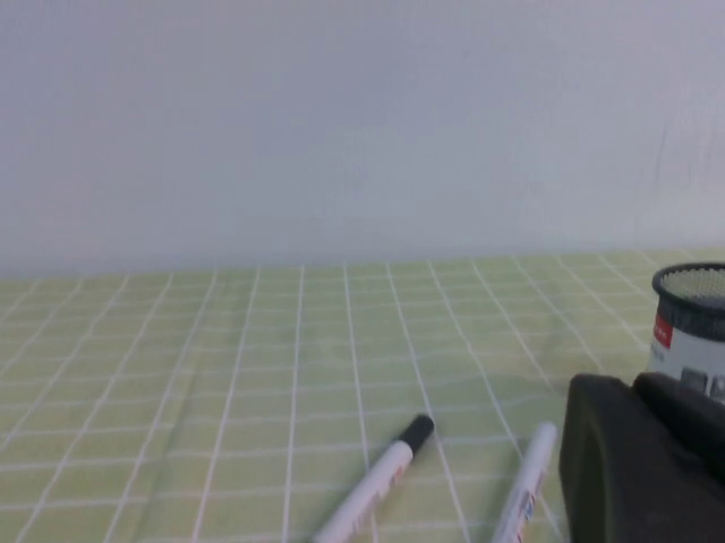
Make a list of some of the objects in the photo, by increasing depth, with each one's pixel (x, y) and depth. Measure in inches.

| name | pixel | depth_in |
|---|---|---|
| white marker | [349, 519] | 14.0 |
| white marker | [518, 510] | 14.9 |
| black and white cup | [688, 345] | 16.1 |

